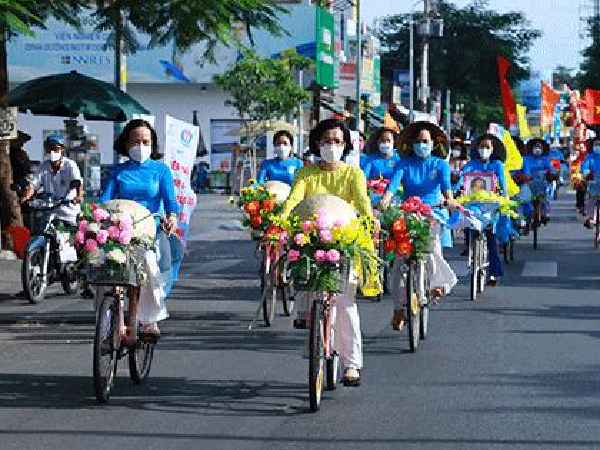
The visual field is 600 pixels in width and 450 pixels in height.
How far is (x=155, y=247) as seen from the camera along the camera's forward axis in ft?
34.1

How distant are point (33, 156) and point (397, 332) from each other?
173ft

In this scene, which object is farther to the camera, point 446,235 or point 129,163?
point 446,235

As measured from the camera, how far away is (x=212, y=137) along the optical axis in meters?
60.7

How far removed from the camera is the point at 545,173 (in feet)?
88.8

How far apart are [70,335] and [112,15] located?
6.12 m

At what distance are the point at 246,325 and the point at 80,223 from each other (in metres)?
4.82

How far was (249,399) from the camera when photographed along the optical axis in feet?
32.6

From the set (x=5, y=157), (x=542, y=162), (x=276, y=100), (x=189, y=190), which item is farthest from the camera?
(x=276, y=100)

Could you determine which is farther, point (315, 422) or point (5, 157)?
point (5, 157)

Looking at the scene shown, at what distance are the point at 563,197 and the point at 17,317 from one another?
4293cm

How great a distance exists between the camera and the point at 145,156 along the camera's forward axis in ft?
36.2

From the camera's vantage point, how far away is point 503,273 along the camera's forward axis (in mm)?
20210

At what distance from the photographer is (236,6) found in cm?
1766

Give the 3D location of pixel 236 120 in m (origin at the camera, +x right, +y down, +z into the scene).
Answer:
(-2.43, -3.99, 60.59)

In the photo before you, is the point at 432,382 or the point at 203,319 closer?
the point at 432,382

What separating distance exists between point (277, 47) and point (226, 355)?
152ft

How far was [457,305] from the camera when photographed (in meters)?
16.6

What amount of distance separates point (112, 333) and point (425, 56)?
50797mm

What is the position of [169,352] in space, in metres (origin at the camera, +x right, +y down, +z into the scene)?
(-1.03, 1.01, 12.52)

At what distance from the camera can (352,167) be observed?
10.9 m

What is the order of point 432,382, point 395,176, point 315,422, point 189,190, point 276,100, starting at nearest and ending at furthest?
point 315,422, point 432,382, point 395,176, point 189,190, point 276,100

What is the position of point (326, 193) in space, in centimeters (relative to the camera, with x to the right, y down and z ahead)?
(18, -21, 1050)
